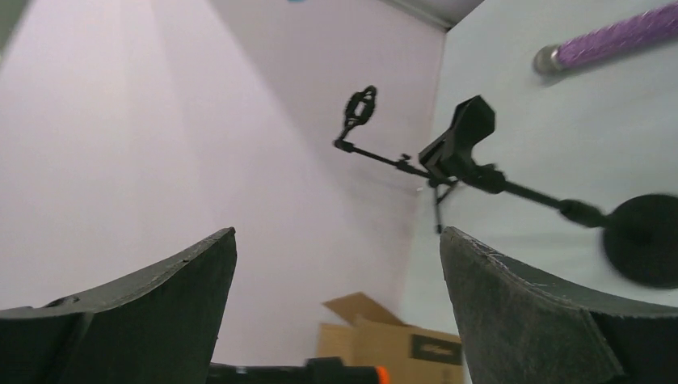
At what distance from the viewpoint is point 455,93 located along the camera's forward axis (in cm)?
89.2

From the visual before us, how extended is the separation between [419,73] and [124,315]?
1.046 m

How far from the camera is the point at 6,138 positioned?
26.24 inches

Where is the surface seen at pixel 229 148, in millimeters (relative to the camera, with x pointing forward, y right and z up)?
(802, -253, 100)

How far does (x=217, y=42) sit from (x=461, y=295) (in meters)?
0.875

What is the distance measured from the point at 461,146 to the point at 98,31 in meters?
0.829

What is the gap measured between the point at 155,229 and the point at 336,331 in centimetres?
45.0

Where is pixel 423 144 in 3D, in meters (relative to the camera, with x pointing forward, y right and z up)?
(0.979, 0.239, 0.134)

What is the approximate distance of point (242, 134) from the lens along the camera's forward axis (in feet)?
2.680

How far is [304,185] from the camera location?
0.850 m

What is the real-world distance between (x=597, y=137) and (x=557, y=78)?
15.5 centimetres

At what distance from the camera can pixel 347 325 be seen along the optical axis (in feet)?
2.725

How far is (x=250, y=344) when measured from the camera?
0.760m

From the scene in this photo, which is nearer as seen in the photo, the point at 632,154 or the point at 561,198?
the point at 632,154

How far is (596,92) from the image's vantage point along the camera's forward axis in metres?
0.518

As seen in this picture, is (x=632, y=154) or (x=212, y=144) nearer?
(x=632, y=154)

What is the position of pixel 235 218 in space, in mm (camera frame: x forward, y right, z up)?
(786, -233, -60)

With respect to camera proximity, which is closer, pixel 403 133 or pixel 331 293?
pixel 331 293

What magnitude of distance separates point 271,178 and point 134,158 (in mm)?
291

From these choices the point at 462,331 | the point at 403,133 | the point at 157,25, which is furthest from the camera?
the point at 403,133

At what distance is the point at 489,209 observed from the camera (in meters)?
0.663

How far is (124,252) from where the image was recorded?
70.3 cm

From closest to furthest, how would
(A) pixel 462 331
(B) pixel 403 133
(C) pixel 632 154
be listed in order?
(A) pixel 462 331, (C) pixel 632 154, (B) pixel 403 133
